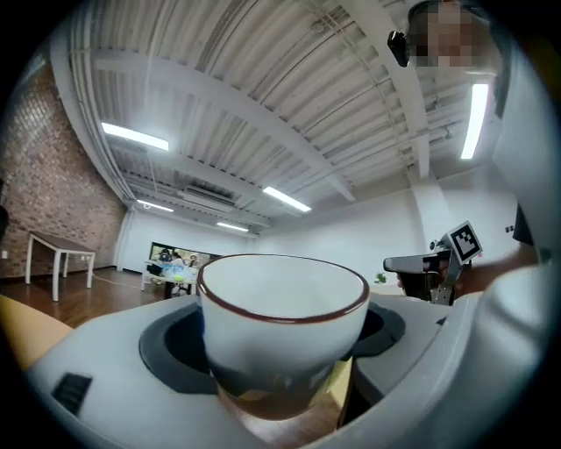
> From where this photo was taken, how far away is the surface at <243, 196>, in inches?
146.8 inches
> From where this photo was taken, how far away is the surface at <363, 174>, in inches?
92.3 inches
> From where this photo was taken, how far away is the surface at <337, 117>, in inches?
55.2 inches
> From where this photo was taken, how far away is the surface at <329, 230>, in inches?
128.3 inches
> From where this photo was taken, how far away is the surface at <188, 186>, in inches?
113.4 inches
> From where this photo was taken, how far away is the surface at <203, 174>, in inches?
94.0 inches
